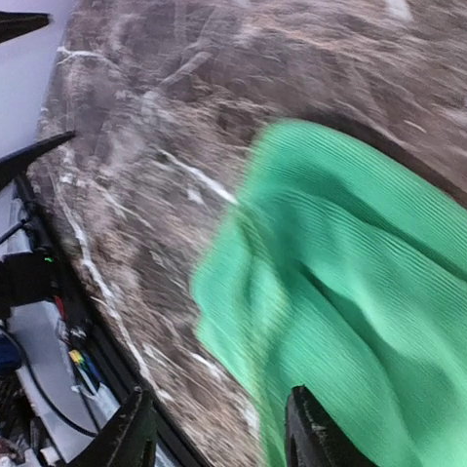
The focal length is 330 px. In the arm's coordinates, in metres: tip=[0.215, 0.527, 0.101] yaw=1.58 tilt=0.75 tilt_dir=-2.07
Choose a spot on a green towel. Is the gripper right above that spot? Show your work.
Green towel: pixel (348, 282)
Where the gripper would land: (317, 329)
Offset right in the image ≈ 0.013 m
Offset up in the image ≈ 0.025 m
Image right, in the arm's axes = (cos(yaw), sin(yaw)) = (cos(1.58), sin(1.58)) = (-0.009, 1.000)
Image up, in the arm's axes = (-sin(yaw), cos(yaw)) = (-1.000, -0.009)
Move = offset right * image right + offset up * image up = 0.013 * (-0.009, 1.000) + 0.025 * (-1.000, -0.009) = (-0.025, 0.013) m
Goal = tip + move = (0.215, 0.527) + (-0.025, 0.013) = (0.190, 0.540) m
Length of the move = sqrt((-0.025)^2 + 0.013^2) = 0.028 m
Lined up (within 0.02 m)? 0.028 >= 0.02, so no
